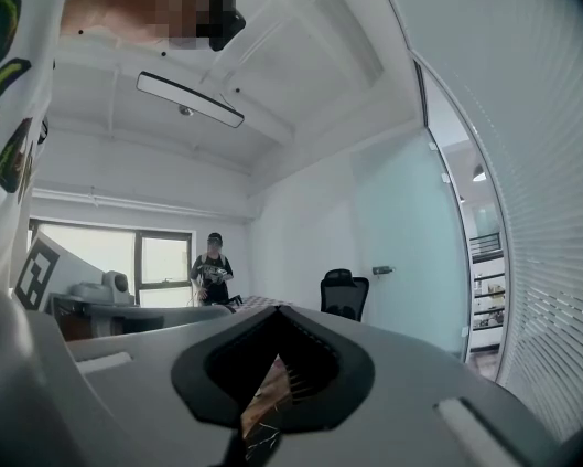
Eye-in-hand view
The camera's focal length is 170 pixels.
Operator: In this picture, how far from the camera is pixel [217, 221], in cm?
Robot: Looks like 296.4 cm.
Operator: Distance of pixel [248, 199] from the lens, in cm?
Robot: 329.5 cm, roughly.
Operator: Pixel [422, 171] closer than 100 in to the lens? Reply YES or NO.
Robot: YES
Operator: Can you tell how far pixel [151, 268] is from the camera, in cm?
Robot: Maybe 214.1 cm.
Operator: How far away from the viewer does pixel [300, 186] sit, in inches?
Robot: It's about 95.6 in away.
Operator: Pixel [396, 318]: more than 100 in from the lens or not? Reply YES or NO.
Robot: NO
